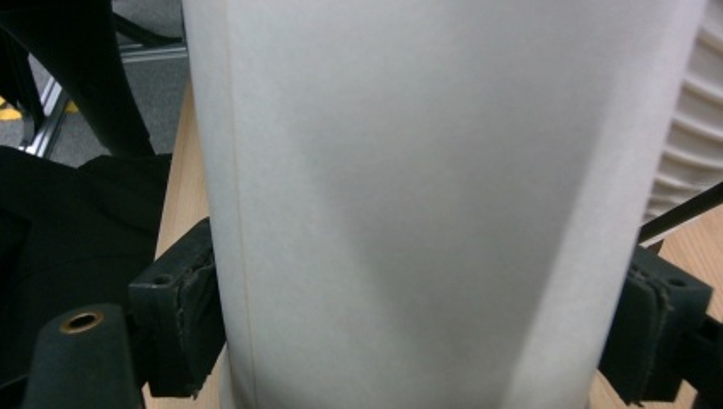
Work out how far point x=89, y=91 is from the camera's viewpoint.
39.9 cm
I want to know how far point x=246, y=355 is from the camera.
6.6 cm
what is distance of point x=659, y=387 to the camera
6.6 cm
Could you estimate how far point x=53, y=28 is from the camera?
33.8 cm
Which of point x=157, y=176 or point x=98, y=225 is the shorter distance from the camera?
point x=98, y=225
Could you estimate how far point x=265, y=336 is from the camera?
6.2 cm
